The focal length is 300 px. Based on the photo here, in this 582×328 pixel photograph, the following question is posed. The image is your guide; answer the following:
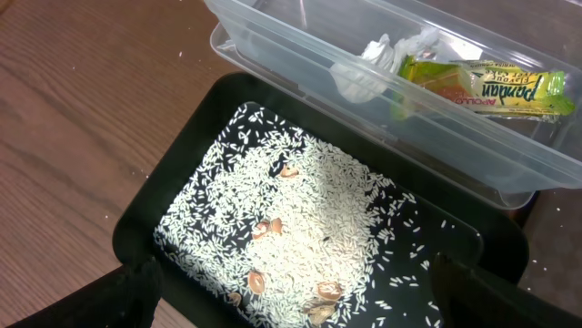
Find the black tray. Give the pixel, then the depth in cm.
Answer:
[136,219], 25.2 cm

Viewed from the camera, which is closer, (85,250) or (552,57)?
(552,57)

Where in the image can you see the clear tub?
[273,55]

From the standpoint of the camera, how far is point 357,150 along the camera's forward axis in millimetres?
255

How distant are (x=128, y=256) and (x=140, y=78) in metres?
0.19

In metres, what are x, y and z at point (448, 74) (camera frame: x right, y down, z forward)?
(0.133, -0.077, 0.250)

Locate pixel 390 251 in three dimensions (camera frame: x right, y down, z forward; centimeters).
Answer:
(8.0, 7.2, 24.2)

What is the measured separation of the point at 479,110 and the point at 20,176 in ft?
1.51

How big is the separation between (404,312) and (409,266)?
36 mm

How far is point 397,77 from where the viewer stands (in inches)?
6.79

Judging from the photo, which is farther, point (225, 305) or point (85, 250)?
point (85, 250)

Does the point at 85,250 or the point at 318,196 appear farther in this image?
the point at 85,250

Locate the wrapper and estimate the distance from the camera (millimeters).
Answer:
(482,84), 249 millimeters

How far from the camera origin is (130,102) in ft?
1.03

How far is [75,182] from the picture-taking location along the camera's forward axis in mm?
302

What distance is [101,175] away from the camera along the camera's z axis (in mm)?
300

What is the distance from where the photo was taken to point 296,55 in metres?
0.22

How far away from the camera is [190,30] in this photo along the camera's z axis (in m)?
0.33

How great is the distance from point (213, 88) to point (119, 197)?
0.15m

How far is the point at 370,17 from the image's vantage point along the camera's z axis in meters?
0.30
